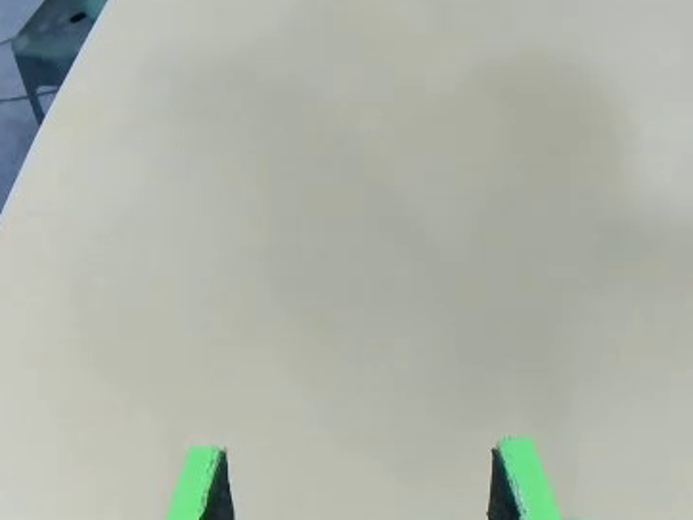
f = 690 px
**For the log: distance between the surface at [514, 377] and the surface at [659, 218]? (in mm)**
Straight line: 147 mm.

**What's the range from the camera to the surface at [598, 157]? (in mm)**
Depth: 437 mm.

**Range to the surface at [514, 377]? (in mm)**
About 362 mm from the camera.

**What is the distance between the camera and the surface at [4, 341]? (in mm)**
Around 404 mm.

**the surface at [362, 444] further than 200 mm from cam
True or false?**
True.

